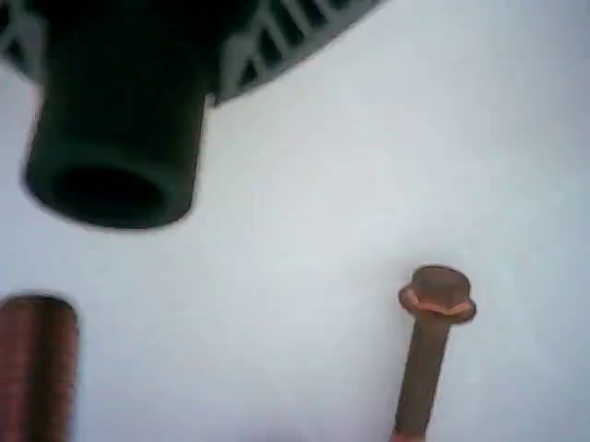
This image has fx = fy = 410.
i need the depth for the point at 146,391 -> ~0.211 m
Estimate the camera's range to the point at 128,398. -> ~0.209 m
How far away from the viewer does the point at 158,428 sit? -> ~0.205 m
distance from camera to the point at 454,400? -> ~0.220 m
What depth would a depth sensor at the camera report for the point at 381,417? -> ~0.216 m
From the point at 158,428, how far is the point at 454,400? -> ~0.152 m
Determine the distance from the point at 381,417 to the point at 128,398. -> ~0.129 m
